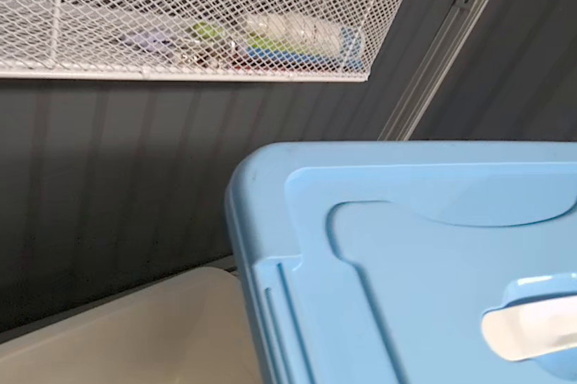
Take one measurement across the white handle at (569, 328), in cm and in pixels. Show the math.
Real size ≈ 2.6 cm
Edges: (563, 296), (573, 347)
Apparent size = sqrt((573 - 563)^2 + (347 - 296)^2) = 52 px
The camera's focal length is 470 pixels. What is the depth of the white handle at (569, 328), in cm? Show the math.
Depth = focal length * real size / apparent size = 470 * 2.6 / 52 = 23.5 cm
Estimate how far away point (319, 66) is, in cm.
41.6
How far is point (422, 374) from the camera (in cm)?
20.5
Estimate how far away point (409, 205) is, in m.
0.259
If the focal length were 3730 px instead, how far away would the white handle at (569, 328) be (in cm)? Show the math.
Depth = focal length * real size / apparent size = 3730 * 2.6 / 52 = 186.5 cm
